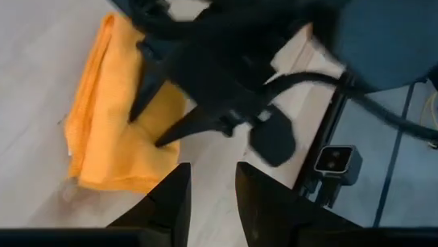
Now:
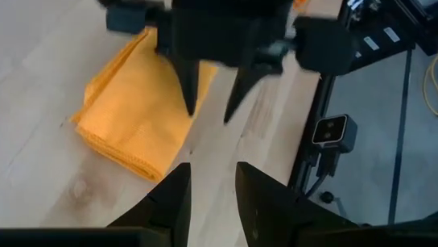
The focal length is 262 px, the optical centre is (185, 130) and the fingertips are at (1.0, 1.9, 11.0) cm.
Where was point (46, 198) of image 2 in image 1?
[32, 200]
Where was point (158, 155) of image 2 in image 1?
[152, 167]
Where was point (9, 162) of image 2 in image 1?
out of view
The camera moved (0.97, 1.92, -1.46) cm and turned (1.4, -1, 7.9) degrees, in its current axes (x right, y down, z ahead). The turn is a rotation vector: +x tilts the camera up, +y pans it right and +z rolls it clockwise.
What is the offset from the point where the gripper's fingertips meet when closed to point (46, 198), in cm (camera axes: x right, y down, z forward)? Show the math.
Same point in image 1: (32, 200)
Lens distortion: small
Corrected for the turn = (32, 200) rotated by (-1.4, 1, -7.9) degrees = (48, 226)
Disparity in y = 226 − 198 = 28 px
Pixels from centre = 226 − 130 = 96 px
Depth = (focal length × move down − pixels from centre × move ahead) ÷ disparity = (262 × 1.92 − 96 × (-1.46)) ÷ 28 = (503.04 − (-140.16)) ÷ 28 = 643.2 ÷ 28 = 23.0 cm
Right of the camera ≈ -12.4 cm
Down from the camera ≈ 6.0 cm
Offset = (right, down, depth) − fingertips = (-12.4, 6.0, 23.0) − (1.0, 1.9, 11.0) = (-13.4, 4.1, 12.0) cm
Between the fingers? no
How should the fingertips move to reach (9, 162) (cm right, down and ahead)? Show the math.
Same point in image 1: out of view, so can't triangulate
Depth by eye ≈ 21.6 cm
Right of the camera ≈ -14.8 cm
Down from the camera ≈ 2.7 cm
Offset = (right, down, depth) − fingertips = (-14.8, 2.7, 21.6) − (1.0, 1.9, 11.0) = (-15.8, 0.8, 10.6) cm
Between the fingers? no
